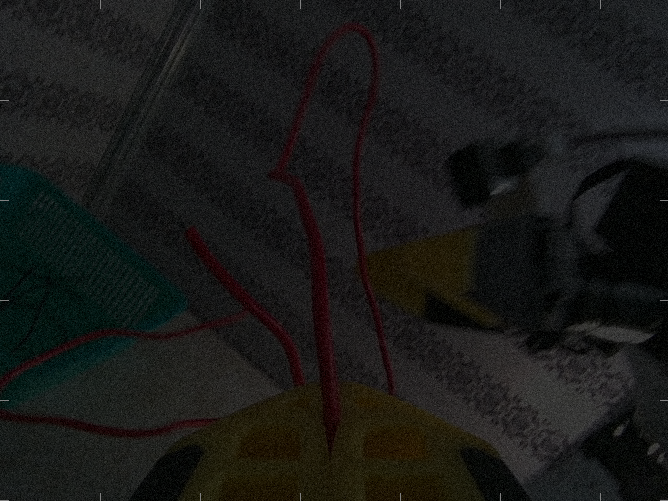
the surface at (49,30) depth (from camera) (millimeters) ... 567
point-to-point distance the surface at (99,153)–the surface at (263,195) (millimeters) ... 336
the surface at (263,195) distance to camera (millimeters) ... 759
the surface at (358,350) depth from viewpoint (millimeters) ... 755
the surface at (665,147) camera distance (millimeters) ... 581
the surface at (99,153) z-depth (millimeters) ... 789
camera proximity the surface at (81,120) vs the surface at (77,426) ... surface at (77,426)
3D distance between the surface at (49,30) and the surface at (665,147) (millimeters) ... 887
